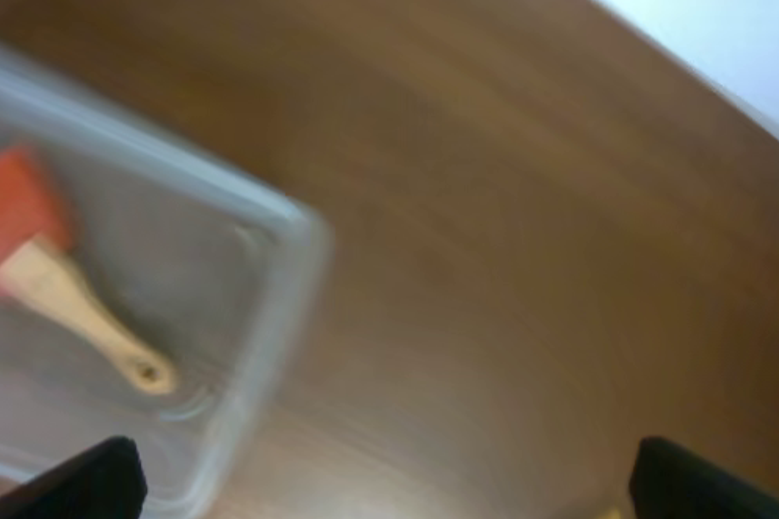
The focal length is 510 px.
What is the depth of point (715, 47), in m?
0.429
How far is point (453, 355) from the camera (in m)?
0.407
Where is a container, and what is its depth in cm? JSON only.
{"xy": [202, 251], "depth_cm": 36.4}
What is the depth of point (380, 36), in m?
0.390
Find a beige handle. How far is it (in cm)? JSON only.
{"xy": [38, 276], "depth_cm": 32.3}
